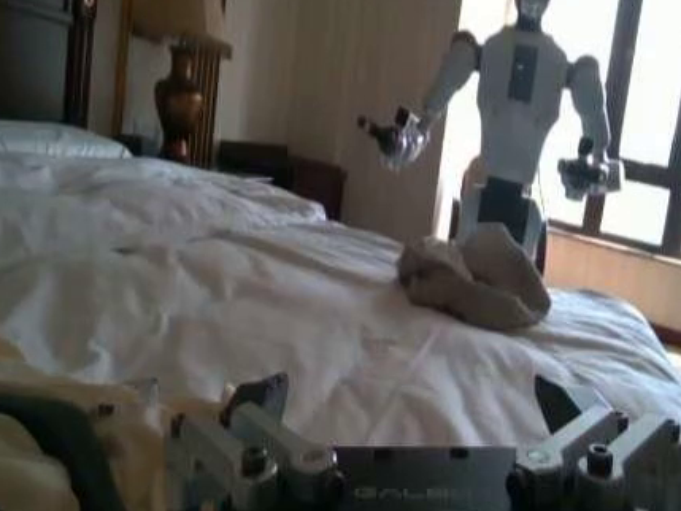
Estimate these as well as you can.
What is the depth value of point (178,368)?
=> About 664 millimetres
I'd like the distance from the camera to point (256,270).
=> About 1061 millimetres
Distance of point (348,161) from the lens?
=> About 3701 millimetres
Is point (11,435) more than 200 millimetres from where the picture was taken?
=> Yes
